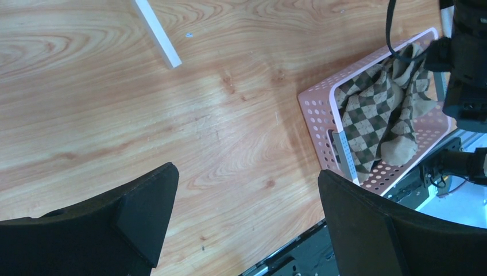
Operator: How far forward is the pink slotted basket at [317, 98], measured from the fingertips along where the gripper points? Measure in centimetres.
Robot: Roughly 20.2 centimetres.
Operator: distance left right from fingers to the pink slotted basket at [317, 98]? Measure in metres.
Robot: 0.099 metres to the right.
